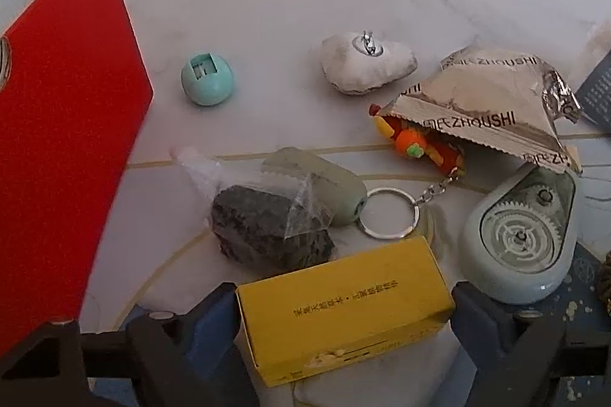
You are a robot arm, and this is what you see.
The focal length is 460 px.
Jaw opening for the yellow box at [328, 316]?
About 0.034 m
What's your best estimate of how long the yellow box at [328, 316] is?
About 0.067 m
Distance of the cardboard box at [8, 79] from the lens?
About 0.129 m
